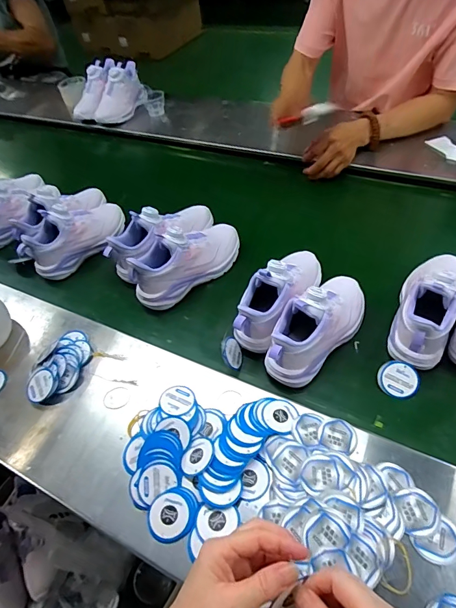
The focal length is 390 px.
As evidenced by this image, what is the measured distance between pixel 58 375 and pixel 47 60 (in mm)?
1395

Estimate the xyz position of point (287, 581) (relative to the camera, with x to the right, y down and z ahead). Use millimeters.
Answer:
(47, 218, 305)

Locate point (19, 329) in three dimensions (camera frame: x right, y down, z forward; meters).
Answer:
(-0.341, 0.041, 0.634)

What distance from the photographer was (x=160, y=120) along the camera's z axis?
1.08m

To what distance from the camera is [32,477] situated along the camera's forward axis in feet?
1.57

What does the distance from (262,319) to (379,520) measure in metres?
0.27

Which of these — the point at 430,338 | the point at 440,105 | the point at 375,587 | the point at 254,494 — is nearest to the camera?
the point at 375,587

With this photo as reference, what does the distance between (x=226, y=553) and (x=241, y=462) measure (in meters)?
0.14

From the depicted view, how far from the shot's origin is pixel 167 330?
65.2 cm

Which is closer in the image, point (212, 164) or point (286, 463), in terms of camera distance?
point (286, 463)

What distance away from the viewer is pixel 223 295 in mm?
684

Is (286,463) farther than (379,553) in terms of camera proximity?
Yes

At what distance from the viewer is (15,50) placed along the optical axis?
4.332 feet

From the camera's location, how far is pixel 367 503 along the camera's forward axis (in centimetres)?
41.9

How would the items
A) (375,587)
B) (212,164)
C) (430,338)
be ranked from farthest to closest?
(212,164) > (430,338) > (375,587)

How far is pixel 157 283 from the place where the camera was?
2.110 feet

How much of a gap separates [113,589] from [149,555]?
0.39m

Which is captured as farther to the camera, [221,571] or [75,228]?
[75,228]

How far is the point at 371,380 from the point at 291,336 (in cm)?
12.8

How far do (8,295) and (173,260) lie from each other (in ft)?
1.05

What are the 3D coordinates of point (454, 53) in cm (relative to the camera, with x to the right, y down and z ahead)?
(43.3, -47.9, 74.2)

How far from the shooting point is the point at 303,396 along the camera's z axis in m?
0.55

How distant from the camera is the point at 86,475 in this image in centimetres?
47.2
